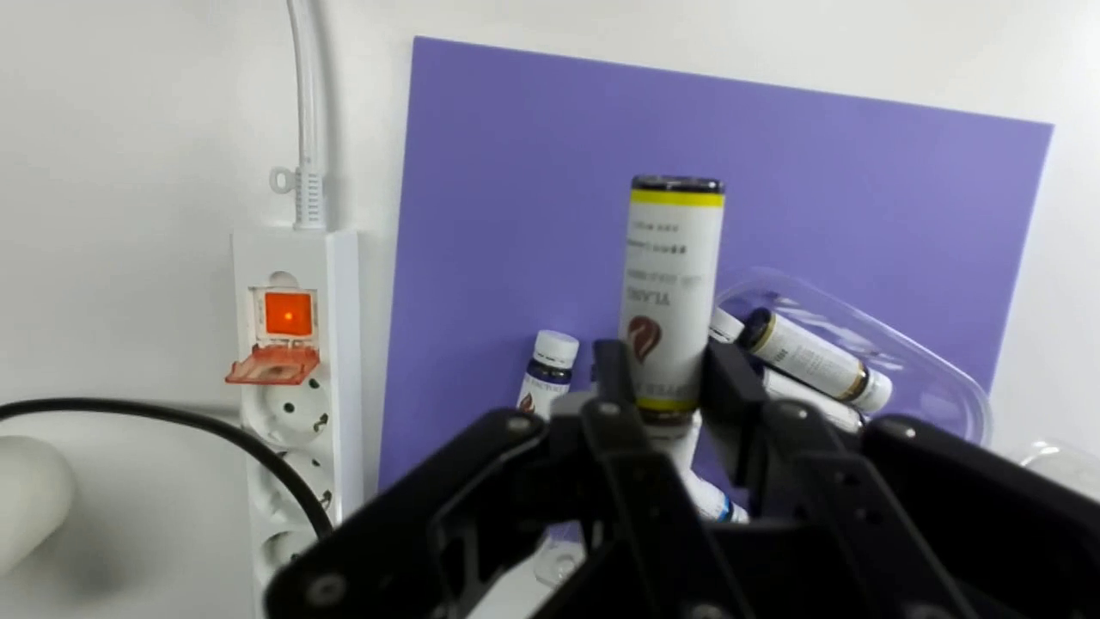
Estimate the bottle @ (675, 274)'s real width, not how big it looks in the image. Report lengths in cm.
approx. 2.3 centimetres
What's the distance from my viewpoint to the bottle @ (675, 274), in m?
approx. 0.155 metres
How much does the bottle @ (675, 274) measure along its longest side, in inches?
approx. 2.5 inches
